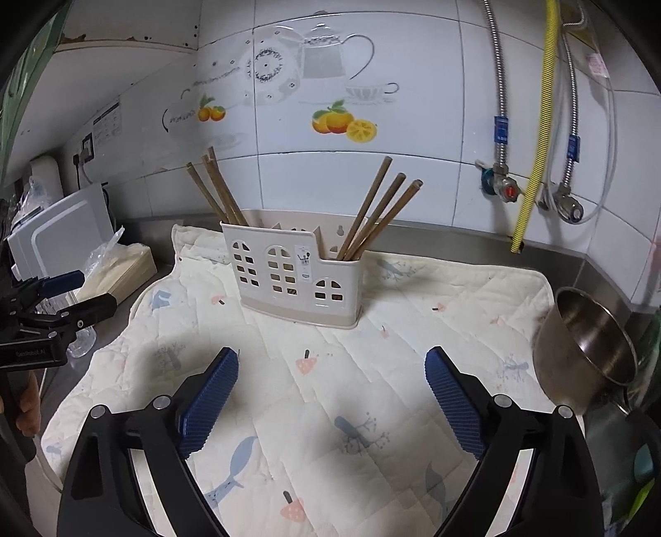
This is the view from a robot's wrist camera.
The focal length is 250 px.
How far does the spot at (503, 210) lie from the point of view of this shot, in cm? About 33.7 cm from the camera.
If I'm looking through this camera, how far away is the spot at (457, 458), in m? Its depth is about 0.181 m.
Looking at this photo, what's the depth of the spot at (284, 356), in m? The camera is 0.311 m from the spot at (284, 356).
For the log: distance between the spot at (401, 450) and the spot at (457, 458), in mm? Roughly 60 mm.
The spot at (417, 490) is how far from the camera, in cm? It's about 16.0 cm away.
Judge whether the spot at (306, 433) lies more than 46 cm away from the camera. no
